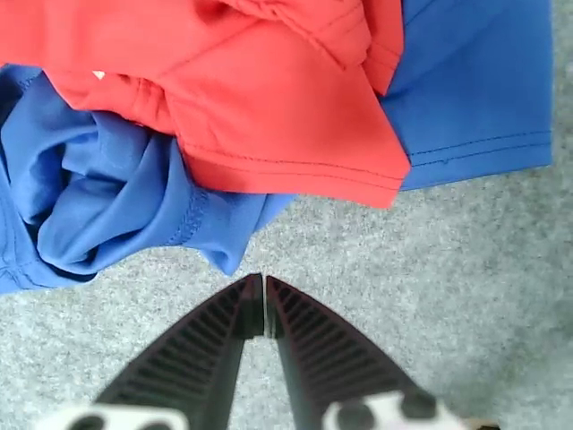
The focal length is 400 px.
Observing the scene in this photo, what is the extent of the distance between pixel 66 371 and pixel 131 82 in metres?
0.193

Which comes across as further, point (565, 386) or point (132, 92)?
point (565, 386)

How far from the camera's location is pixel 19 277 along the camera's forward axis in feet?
0.610

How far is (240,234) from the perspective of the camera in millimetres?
179

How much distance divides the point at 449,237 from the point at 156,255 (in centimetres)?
16.0

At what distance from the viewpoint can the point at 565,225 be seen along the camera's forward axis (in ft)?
0.697

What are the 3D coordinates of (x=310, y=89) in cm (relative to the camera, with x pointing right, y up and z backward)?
(1.0, 4.9, -15.6)

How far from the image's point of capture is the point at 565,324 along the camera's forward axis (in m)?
0.230

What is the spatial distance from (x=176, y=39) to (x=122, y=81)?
26 mm

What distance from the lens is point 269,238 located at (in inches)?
8.65

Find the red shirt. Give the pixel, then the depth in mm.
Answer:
[269, 107], 156 mm

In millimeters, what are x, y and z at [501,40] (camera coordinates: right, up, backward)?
(96, 77, -179)

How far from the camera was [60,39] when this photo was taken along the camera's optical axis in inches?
5.76

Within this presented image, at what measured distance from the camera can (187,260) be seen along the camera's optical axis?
22.5 centimetres

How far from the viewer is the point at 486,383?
24.4 cm

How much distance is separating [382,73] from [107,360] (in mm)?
224

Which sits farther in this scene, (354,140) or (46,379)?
(46,379)

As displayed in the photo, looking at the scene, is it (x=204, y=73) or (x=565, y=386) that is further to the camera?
(x=565, y=386)
